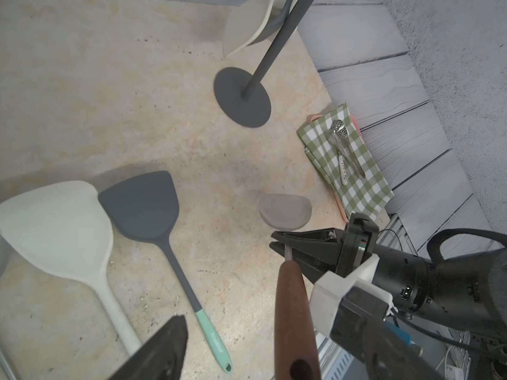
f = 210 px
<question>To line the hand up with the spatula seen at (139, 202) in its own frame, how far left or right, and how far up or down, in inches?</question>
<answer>Go 7 in left and 2 in down.</answer>
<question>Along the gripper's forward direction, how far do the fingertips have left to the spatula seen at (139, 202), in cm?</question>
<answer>About 20 cm, forward only.</answer>
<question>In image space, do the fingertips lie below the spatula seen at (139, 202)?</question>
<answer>Yes.</answer>
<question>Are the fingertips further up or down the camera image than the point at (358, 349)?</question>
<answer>In the camera image, the fingertips appear further up.</answer>
